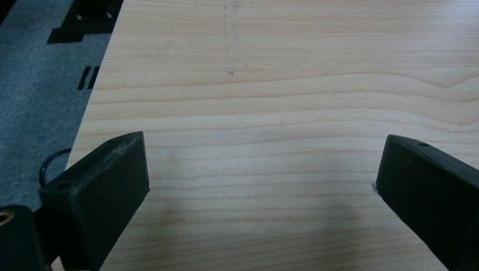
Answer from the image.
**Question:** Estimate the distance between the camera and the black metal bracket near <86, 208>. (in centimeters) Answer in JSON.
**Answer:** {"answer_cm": 7.0}

